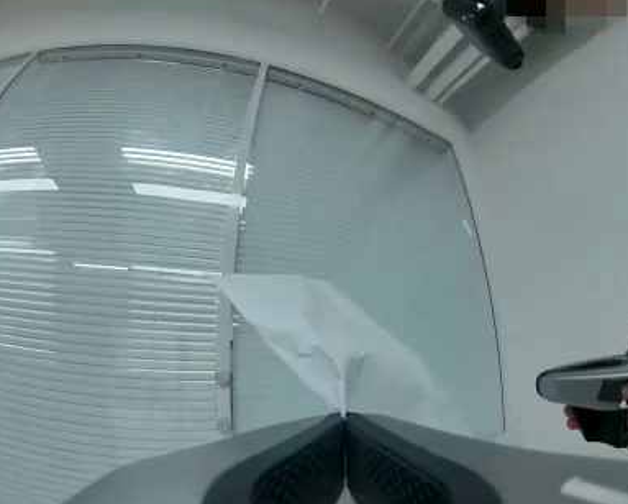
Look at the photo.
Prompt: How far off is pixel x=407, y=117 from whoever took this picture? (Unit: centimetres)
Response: 127.5

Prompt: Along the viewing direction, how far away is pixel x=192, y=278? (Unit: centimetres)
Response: 60.4

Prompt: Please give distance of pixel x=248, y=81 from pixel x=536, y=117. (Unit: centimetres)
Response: 161.8

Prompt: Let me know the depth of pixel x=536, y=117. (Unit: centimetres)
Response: 110.9

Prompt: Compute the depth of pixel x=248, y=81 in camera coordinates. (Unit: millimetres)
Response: 968

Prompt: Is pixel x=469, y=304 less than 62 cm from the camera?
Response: no

